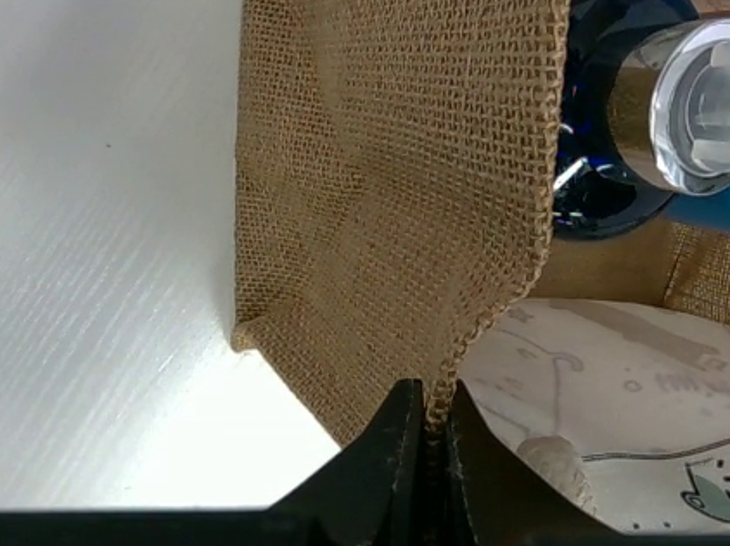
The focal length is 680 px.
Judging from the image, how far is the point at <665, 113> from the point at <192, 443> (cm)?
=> 21.3 centimetres.
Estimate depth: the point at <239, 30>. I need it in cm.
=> 23.6 centimetres.
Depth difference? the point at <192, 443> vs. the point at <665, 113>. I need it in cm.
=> 15.7 centimetres.
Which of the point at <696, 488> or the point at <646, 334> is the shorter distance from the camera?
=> The point at <696, 488>.
